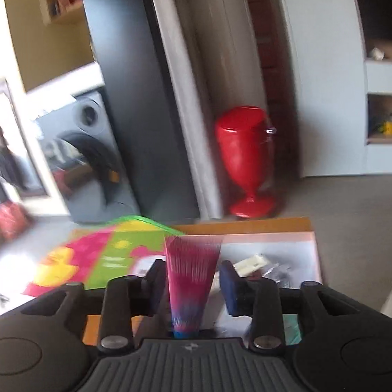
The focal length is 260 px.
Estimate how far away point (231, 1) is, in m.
1.01
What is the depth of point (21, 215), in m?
1.85
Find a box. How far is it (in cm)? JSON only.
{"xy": [312, 249], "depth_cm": 30.8}
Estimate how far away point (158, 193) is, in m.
1.41
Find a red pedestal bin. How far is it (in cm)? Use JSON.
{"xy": [243, 151], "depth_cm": 111.0}
